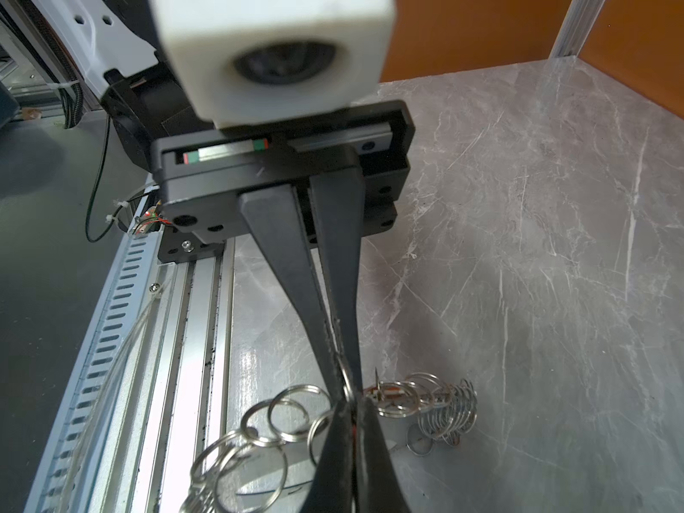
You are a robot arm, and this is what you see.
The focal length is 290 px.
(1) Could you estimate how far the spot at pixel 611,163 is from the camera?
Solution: 38.4 centimetres
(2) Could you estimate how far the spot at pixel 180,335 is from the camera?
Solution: 28.6 centimetres
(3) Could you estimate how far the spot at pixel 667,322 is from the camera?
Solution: 25.5 centimetres
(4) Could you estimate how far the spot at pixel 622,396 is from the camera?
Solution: 22.5 centimetres
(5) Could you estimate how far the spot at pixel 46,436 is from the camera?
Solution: 24.3 centimetres
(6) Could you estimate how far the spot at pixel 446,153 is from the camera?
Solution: 41.9 centimetres
